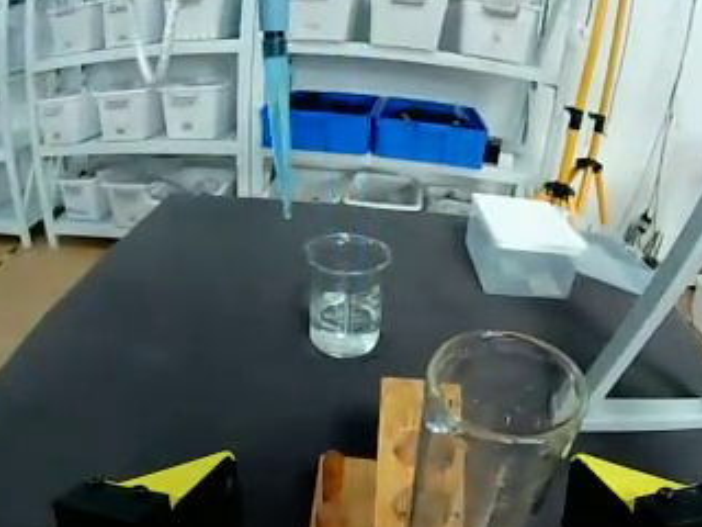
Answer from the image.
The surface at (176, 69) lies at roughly 2.06 m from the camera.
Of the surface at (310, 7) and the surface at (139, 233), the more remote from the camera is the surface at (310, 7).
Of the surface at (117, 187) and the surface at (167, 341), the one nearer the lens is the surface at (167, 341).
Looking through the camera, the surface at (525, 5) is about 1.33 m away.
